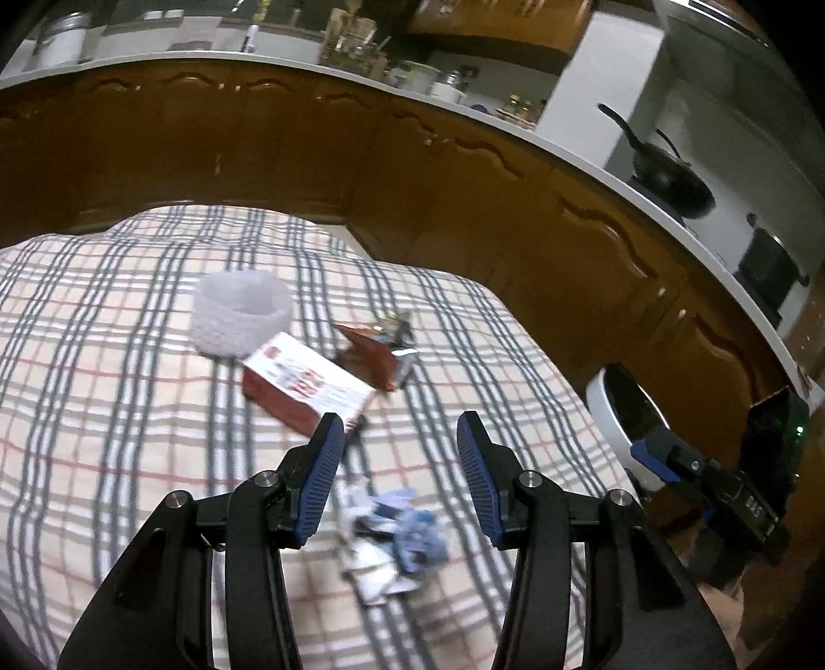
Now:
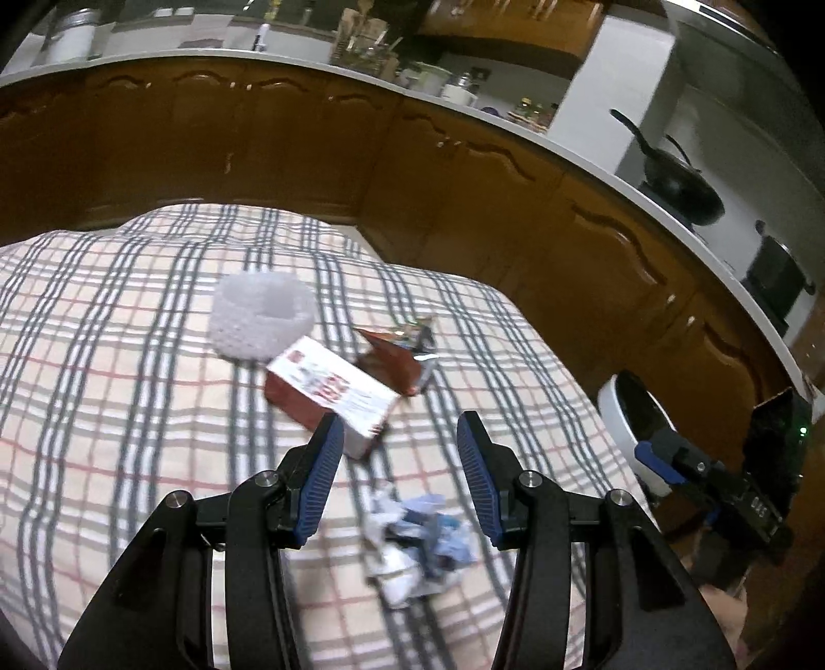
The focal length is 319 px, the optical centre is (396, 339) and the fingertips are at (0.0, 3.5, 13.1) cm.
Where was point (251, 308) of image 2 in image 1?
[230, 305]
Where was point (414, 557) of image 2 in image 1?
[389, 553]
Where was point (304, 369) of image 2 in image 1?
[280, 364]
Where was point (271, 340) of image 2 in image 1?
[250, 337]
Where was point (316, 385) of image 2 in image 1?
[292, 380]
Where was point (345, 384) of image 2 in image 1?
[320, 379]
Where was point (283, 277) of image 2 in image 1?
[264, 275]
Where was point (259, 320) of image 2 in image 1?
[238, 317]
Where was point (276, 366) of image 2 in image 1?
[253, 362]
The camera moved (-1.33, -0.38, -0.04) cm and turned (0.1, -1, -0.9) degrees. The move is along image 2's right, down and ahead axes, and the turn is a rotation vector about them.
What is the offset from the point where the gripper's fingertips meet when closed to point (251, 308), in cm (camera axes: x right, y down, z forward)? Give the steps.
Match in image 1: (230, 305)
Lens distortion: too large to triangulate
Estimated depth ≈ 21.6 cm
Right of the camera ≈ -10.7 cm
Down from the camera ≈ -2.3 cm
Offset = (right, down, depth) - fingertips = (-10.7, -2.3, 21.6) - (0.0, 3.5, 13.1) = (-10.7, -5.8, 8.5) cm
Between the fingers? no
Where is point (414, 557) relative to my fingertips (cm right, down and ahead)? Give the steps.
Match in image 1: (389, 553)
Lens distortion: too large to triangulate
Estimated depth ≈ 14.5 cm
Right of the camera ≈ 1.0 cm
Down from the camera ≈ 12.0 cm
Offset = (right, down, depth) - fingertips = (1.0, 12.0, 14.5) - (0.0, 3.5, 13.1) = (1.0, 8.5, 1.4) cm
Between the fingers? no
